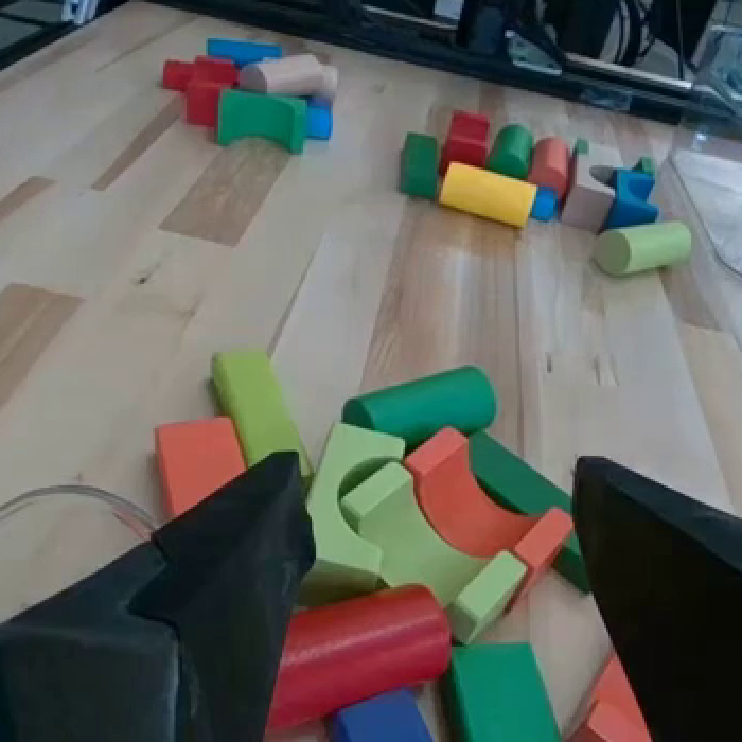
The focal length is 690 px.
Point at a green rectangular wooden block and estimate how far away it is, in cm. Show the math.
Pixel: (497, 698)
Edge pixels: (444, 692), (545, 692)
Size in the image = 545 − 444 = 101 px
True size ≈ 3.1 cm
Distance = focal length × true size ÷ size in the image = 690 × 3.1 ÷ 101 = 21.2 cm
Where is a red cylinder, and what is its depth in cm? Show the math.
Pixel: (369, 645)
Edge pixels: (336, 605), (365, 698)
Size in the image = √((365 − 336)² + (698 − 605)²) = 97 px
True size ≈ 2.7 cm
Distance = focal length × true size ÷ size in the image = 690 × 2.7 ÷ 97 = 19.2 cm
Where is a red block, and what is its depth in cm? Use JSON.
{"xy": [467, 134], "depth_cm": 47.6}
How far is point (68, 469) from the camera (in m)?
0.258
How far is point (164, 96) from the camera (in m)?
0.530
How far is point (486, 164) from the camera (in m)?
0.482
